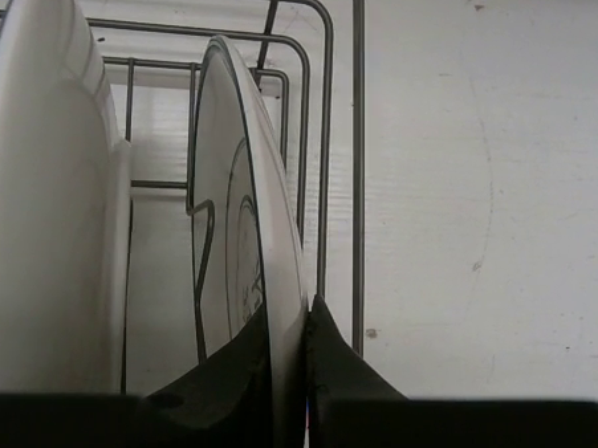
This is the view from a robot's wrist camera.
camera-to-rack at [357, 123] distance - 0.292 meters.
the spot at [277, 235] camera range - 0.124 meters.
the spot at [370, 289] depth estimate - 0.289 meters.
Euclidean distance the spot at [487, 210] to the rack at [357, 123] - 0.092 meters.
